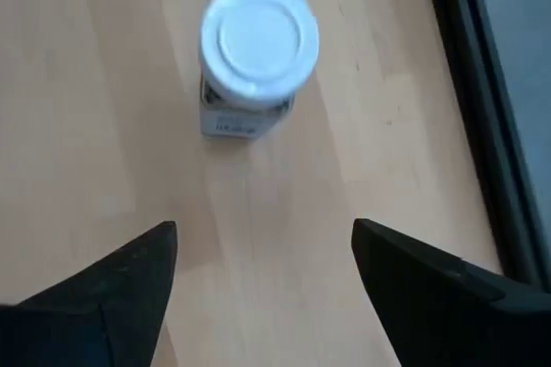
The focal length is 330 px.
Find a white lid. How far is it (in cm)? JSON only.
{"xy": [258, 50], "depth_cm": 11.6}
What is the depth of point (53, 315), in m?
0.047
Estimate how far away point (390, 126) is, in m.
0.232
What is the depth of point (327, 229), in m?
0.227
